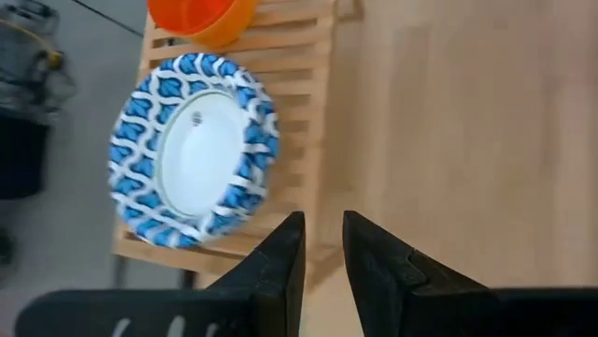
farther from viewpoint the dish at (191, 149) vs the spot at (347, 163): the spot at (347, 163)
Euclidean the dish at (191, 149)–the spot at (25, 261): 2346mm
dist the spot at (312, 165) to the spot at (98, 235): 1883mm
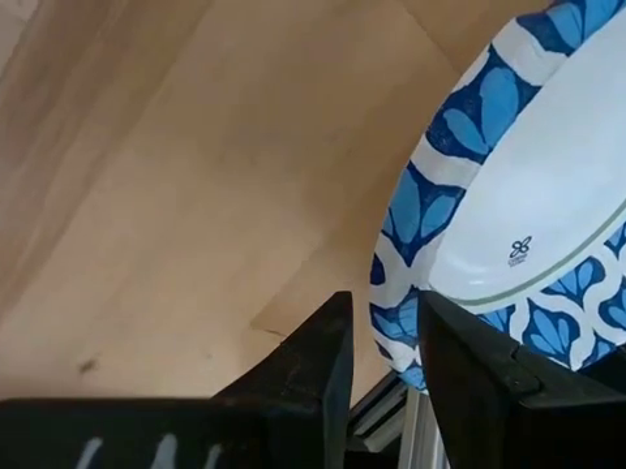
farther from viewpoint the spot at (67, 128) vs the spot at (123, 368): the spot at (123, 368)
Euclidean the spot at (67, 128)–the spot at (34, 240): 36mm
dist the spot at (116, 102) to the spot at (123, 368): 103mm
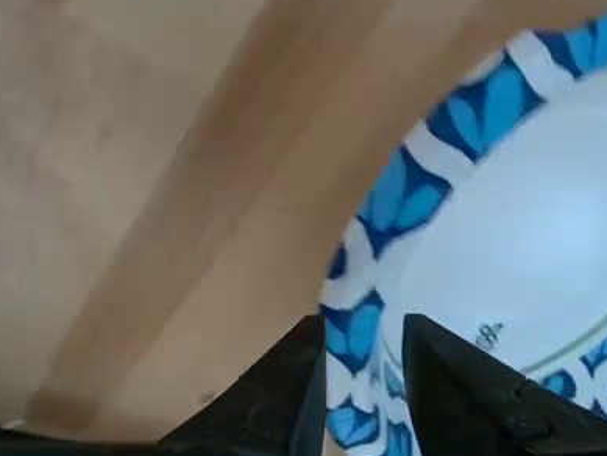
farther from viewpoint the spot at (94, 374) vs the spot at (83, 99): the spot at (94, 374)
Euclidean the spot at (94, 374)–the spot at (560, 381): 179mm
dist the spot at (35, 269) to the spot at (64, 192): 27mm
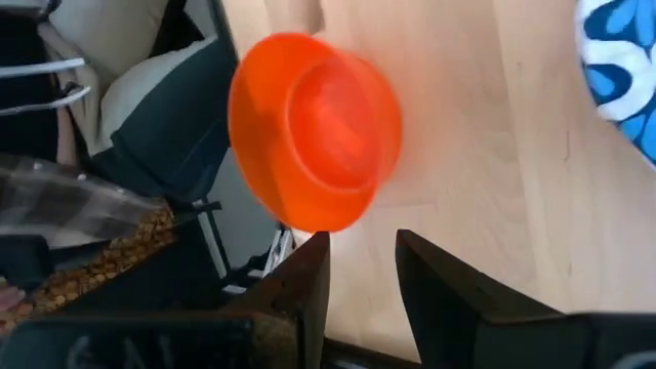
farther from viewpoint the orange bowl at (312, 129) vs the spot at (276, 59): the orange bowl at (312, 129)
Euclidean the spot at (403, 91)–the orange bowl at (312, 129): 73mm
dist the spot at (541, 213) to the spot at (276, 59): 166mm
